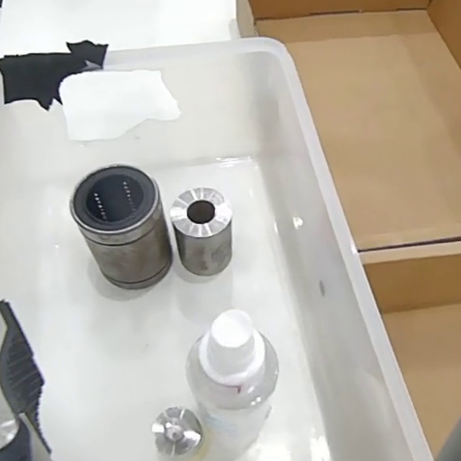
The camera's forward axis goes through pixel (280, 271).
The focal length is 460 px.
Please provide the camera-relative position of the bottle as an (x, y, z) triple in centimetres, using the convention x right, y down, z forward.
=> (-1.5, 4.5, 18.0)
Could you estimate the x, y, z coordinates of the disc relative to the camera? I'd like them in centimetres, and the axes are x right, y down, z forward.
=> (-4.6, 8.0, 22.6)
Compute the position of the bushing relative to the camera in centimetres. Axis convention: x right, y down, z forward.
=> (-4.3, -2.5, 28.4)
